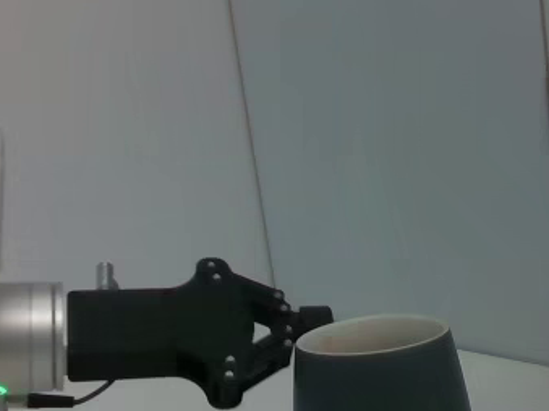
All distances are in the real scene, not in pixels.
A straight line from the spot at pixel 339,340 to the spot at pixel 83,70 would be 46 cm long.
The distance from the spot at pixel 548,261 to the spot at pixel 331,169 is 26 cm.
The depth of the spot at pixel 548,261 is 67 cm.
